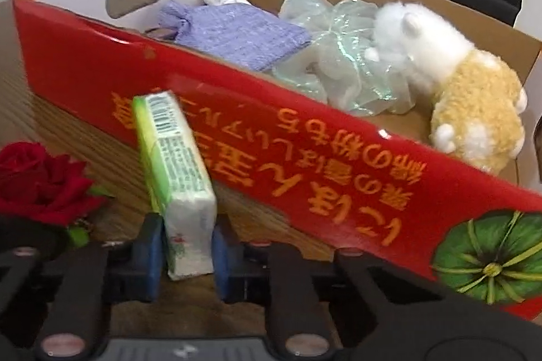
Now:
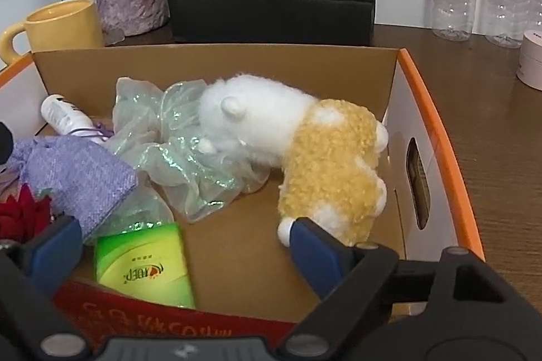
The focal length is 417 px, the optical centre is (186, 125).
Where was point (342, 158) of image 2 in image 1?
[498, 93]
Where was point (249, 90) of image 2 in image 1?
[426, 16]
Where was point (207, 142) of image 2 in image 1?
[374, 51]
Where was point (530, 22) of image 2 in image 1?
out of view
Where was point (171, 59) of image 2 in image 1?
out of view
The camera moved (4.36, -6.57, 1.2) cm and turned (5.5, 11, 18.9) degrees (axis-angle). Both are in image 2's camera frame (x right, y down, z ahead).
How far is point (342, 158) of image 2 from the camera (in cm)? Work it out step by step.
In image 1: (498, 93)
Lens distortion: too large to triangulate
Depth ≈ 20.6 cm
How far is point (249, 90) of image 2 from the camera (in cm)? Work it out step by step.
In image 1: (426, 16)
Lens distortion: too large to triangulate
Depth ≈ 24.9 cm
